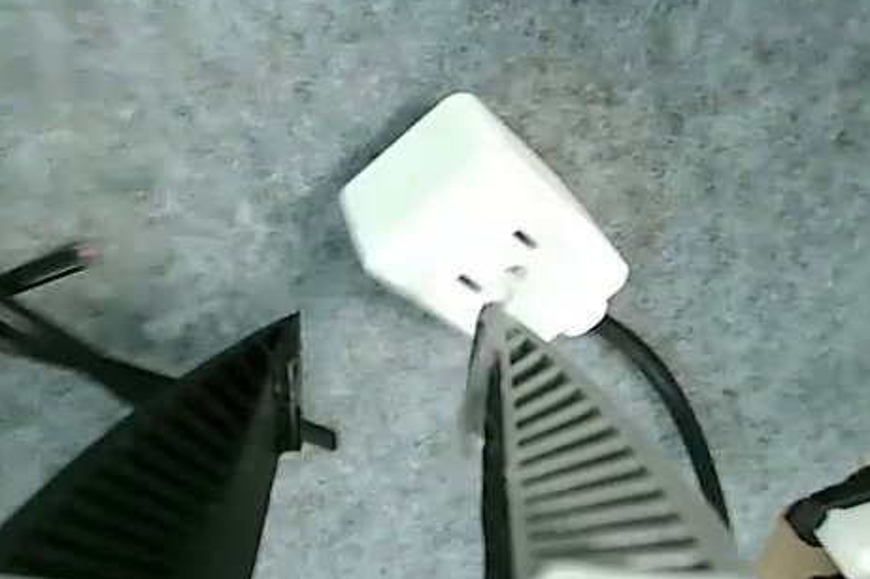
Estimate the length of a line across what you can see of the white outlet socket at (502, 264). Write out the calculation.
Real size ≈ 4.7 cm
Opposite edges: (387, 149), (573, 335)
Size in the image = sqrt((573 - 387)^2 + (335 - 149)^2) = 263 px
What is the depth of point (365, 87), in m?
0.14
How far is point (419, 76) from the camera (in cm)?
14.5
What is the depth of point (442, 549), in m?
0.21
